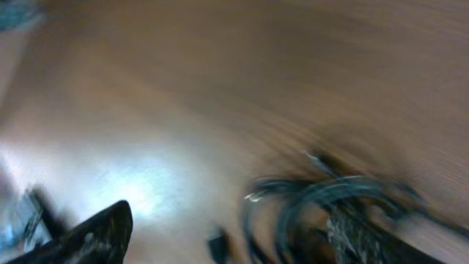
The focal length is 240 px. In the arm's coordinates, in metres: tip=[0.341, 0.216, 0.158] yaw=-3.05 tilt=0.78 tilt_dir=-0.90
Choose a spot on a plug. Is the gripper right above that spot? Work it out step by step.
Plug: pixel (218, 246)
Going straight down, the gripper lands at: (311, 195)
Error right in the picture ≈ -0.109 m
Error up in the picture ≈ -0.062 m
Picture right, in the arm's axes = (cos(yaw), sin(yaw)) = (cos(-3.05), sin(-3.05)) = (-0.996, -0.091)
Picture up, in the arm's axes = (-sin(yaw), cos(yaw)) = (0.091, -0.996)
Move = error right × picture right + error up × picture up = -0.109 × (-0.996, -0.091) + (-0.062) × (0.091, -0.996) = (0.103, 0.072) m
Target = tip + move = (0.341, 0.216) + (0.103, 0.072) = (0.444, 0.288) m
Distance to move = √(0.103² + 0.072²) = 0.126 m
Lined up (within 0.02 m)? 0.126 ≥ 0.02, so no
